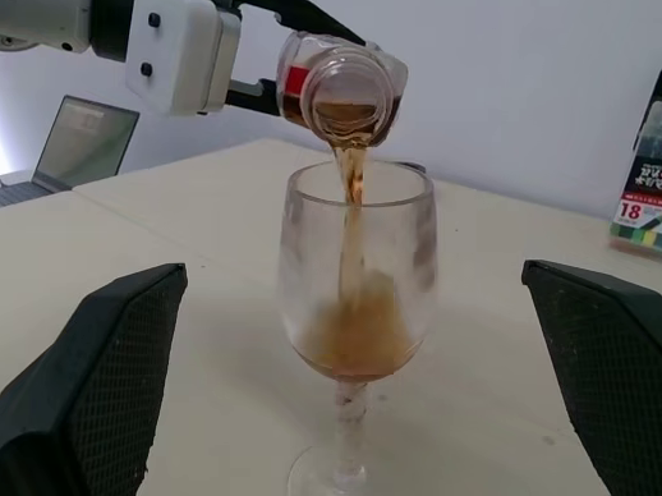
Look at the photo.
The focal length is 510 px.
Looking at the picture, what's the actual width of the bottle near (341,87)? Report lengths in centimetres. 5.3 cm
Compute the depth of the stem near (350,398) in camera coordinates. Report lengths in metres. 0.240 m
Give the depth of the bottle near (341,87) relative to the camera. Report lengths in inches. 7.7 in
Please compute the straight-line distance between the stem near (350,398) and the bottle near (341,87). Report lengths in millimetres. 142 mm
